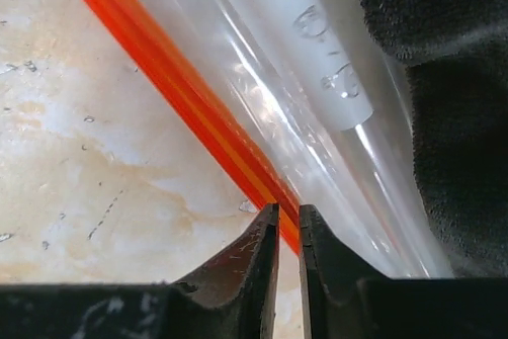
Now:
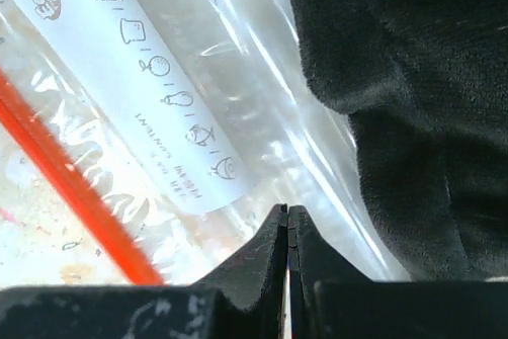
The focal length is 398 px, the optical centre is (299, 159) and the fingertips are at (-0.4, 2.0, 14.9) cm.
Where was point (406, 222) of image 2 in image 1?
[483, 217]
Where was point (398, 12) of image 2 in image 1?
out of view
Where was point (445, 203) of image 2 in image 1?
out of view
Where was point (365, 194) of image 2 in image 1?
[425, 177]
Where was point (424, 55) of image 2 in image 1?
out of view
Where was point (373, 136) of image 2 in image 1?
[446, 99]
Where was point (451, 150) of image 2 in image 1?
out of view
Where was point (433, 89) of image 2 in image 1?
out of view
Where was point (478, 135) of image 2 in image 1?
out of view
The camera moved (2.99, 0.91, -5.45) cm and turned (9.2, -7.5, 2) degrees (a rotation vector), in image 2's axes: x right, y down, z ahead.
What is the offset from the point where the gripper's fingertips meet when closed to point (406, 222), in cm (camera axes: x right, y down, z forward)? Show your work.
Same point in image 1: (483, 217)
Lens distortion: small
With the camera's turn undone = (483, 217) rotated by (-9.2, 7.5, -2) degrees = (563, 283)
Disparity in x = 563 − 406 = 157 px
Pixels from centre = 563 − 299 = 264 px
Depth = (focal length × move right − pixels from centre × move ahead) / disparity = (398 × 2.99 − 264 × (-5.45)) / 157 = (1190.02 − (-1438.8)) / 157 = 2628.82 / 157 = 16.7 cm
Right of the camera = (x − centre x) × depth / focal length = (406 − 299) × 16.7 / 398 = 4.5 cm
Down from the camera = (y − centre y) × depth / focal length = (222 − 159) × 16.7 / 398 = 2.6 cm
Offset = (right, down, depth) − fingertips = (4.5, 2.6, 16.7) − (-0.4, 2.0, 14.9) = (4.9, 0.6, 1.8) cm
Is that point where the fingertips would close? maybe
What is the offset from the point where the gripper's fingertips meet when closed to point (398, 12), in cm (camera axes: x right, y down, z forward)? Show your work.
Same point in image 1: out of view, so can't triangulate
Estimated depth ≈ 13.3 cm
Right of the camera = (x − centre x) × depth / focal length = (398 − 299) × 13.3 / 398 = 3.3 cm
Down from the camera = (y − centre y) × depth / focal length = (12 − 159) × 13.3 / 398 = -4.9 cm
Offset = (right, down, depth) − fingertips = (3.3, -4.9, 13.3) − (-0.4, 2.0, 14.9) = (3.7, -6.9, -1.6) cm
Is that point where the fingertips would close? no
